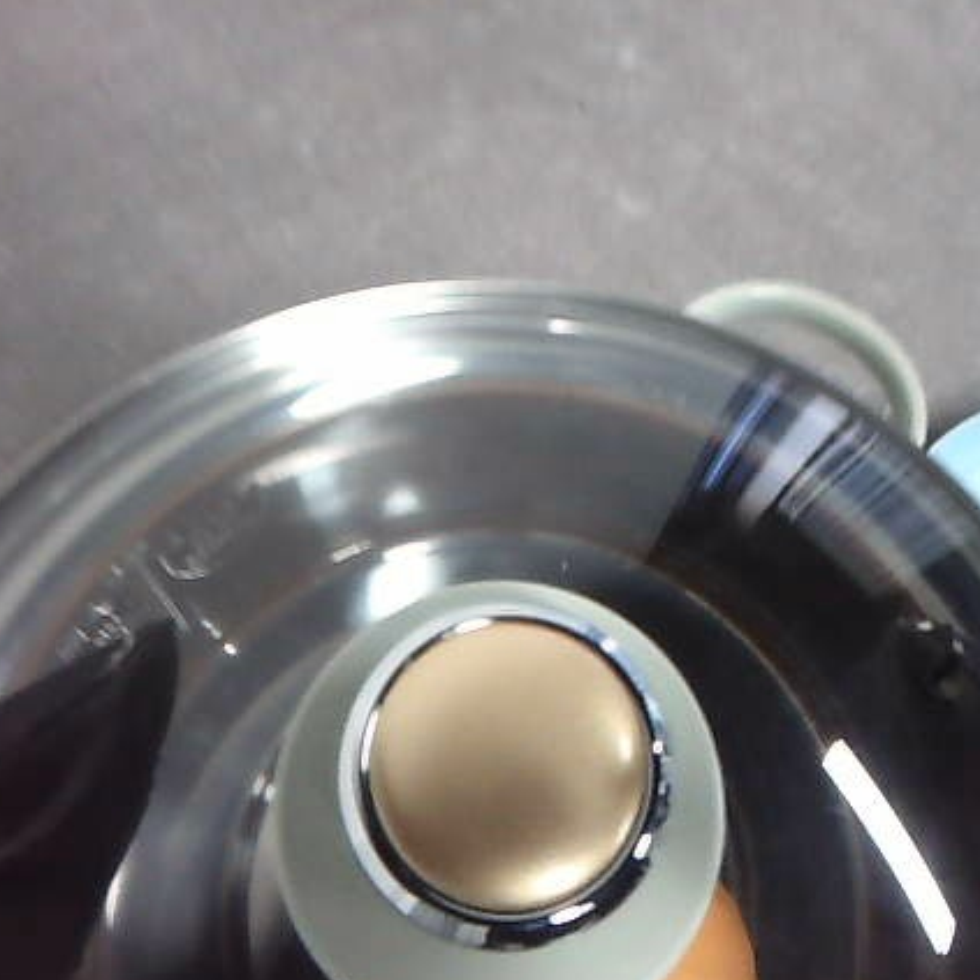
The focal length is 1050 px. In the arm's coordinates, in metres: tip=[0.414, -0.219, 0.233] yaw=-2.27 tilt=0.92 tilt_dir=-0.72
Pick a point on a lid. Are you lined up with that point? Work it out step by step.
Lid: pixel (573, 615)
Where the gripper would land if it went straight down: (532, 708)
Gap right in the picture ≈ 0.007 m
Gap up in the picture ≈ 0.015 m
Picture right, in the arm's axes = (cos(yaw), sin(yaw)) = (cos(-2.27), sin(-2.27)) = (-0.644, -0.765)
Picture up, in the arm's axes = (-sin(yaw), cos(yaw)) = (0.765, -0.644)
Move = gap right · picture right + gap up · picture up = 0.007 · (-0.644, -0.765) + 0.015 · (0.765, -0.644) = (0.007, -0.015) m
New position = tip + move = (0.414, -0.219) + (0.007, -0.015) = (0.421, -0.234) m
Length of the move = √(0.007² + (-0.015)²) = 0.017 m
Lined up (within 0.02 m)? 0.017 < 0.02, so yes
